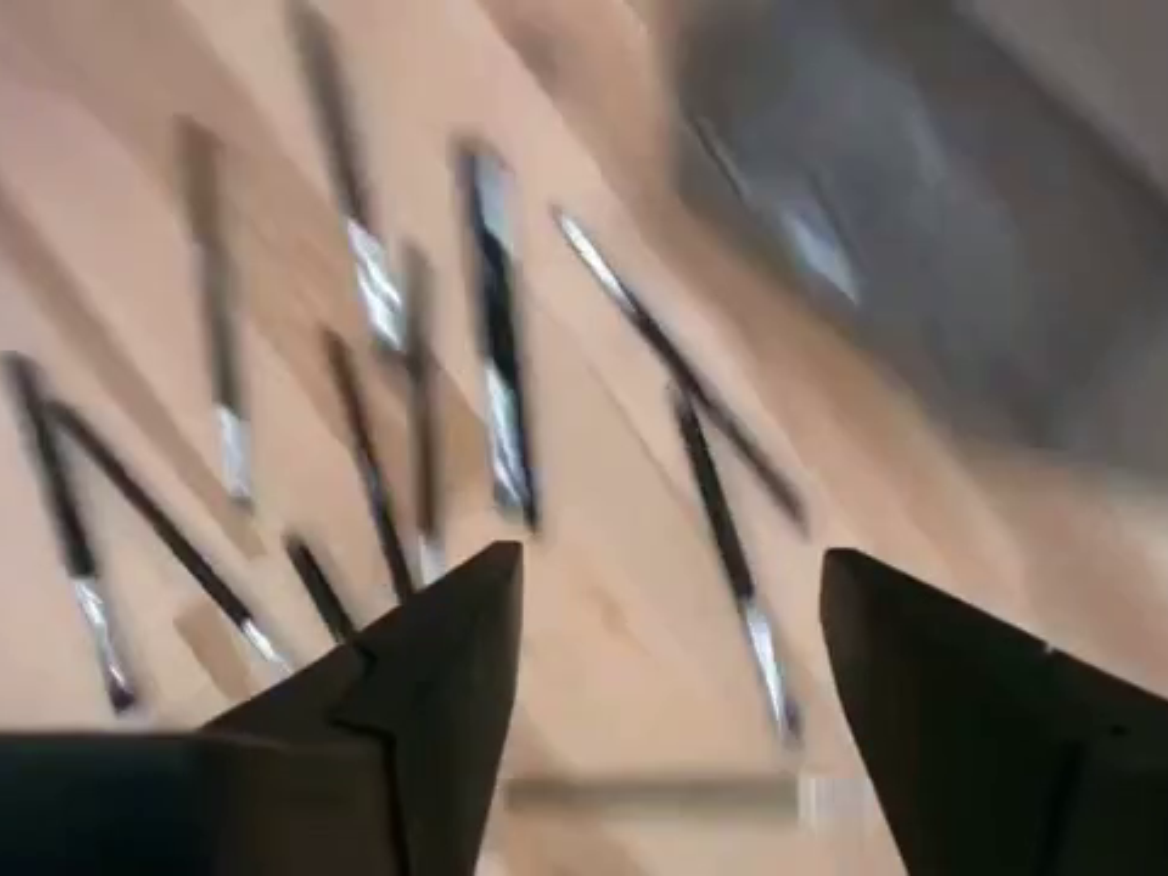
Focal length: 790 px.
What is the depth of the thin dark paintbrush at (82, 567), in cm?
28.4
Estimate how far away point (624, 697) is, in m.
0.287
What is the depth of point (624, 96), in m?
0.287
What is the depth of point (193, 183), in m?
0.282
